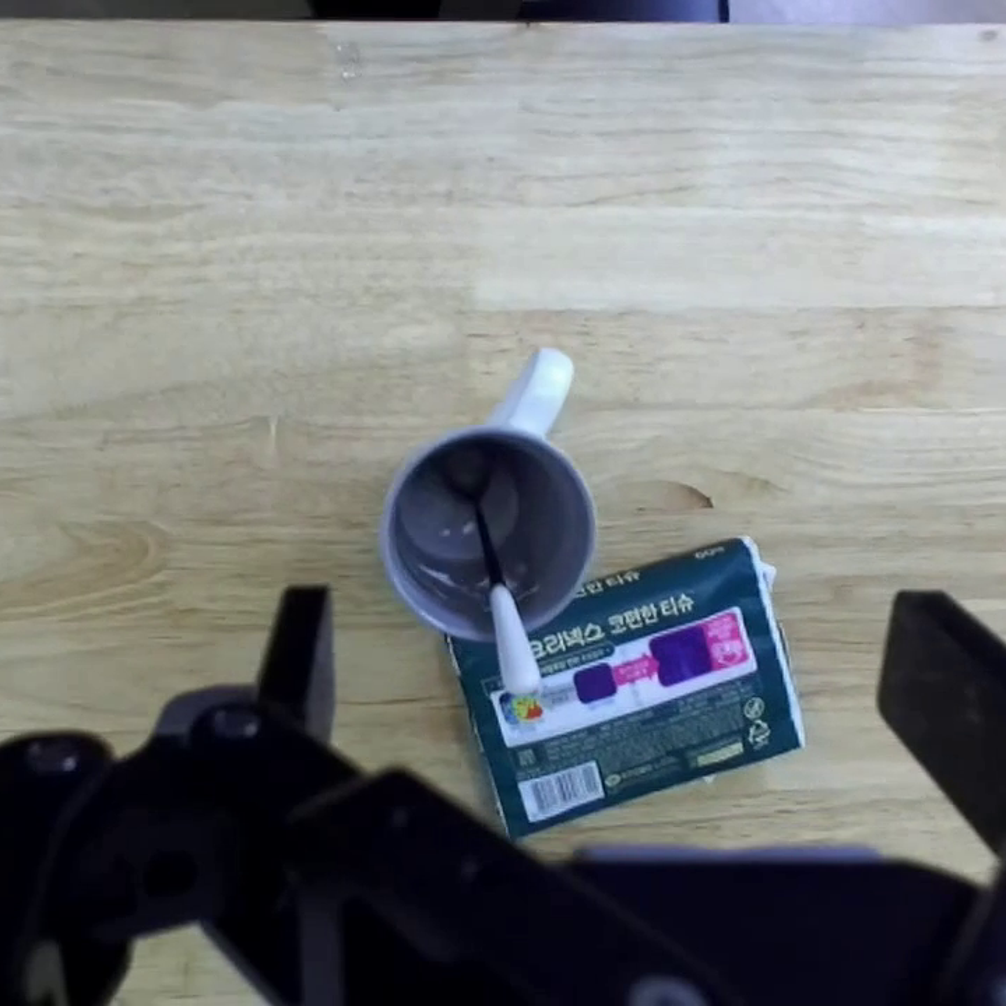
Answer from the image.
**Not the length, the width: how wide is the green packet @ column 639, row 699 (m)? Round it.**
~0.11 m

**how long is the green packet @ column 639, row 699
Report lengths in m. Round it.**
~0.16 m

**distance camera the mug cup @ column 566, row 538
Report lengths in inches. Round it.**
~17 in

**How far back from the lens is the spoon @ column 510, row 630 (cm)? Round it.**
~38 cm

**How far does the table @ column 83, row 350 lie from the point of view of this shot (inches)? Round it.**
~20 in

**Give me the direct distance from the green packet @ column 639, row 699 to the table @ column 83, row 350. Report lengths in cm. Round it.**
~32 cm

